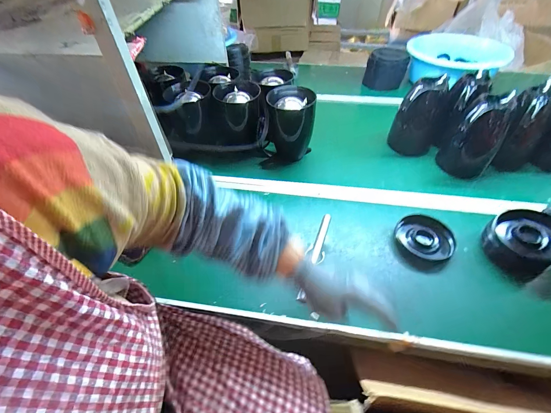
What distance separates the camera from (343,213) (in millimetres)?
672

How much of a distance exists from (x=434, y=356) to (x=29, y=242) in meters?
0.722

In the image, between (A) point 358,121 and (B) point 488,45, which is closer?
(A) point 358,121

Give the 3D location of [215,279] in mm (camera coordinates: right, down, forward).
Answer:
(-139, 170, 627)

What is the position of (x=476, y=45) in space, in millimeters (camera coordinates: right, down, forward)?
(894, -716, 1189)

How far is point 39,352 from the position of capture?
17.6 centimetres

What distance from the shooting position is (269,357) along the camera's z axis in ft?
1.247

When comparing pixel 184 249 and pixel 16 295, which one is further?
pixel 184 249

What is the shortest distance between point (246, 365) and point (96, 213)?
0.271 m

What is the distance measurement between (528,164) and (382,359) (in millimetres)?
694

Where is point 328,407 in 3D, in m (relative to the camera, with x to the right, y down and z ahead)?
(0.068, 0.260, 0.346)

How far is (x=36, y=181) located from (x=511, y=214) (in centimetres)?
79.0

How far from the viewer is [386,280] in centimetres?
55.3

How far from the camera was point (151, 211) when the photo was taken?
0.982 ft

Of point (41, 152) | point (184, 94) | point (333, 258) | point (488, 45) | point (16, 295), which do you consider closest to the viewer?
point (16, 295)

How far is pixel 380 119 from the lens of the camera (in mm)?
886

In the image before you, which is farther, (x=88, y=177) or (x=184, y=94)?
(x=184, y=94)

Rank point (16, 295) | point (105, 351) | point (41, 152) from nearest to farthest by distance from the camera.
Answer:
point (16, 295)
point (41, 152)
point (105, 351)

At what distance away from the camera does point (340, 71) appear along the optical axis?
1285 millimetres

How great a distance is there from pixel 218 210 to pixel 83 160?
0.157 meters

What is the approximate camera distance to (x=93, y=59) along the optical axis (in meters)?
0.545

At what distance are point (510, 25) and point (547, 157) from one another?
4.415 feet

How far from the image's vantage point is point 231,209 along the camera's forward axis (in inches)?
13.88
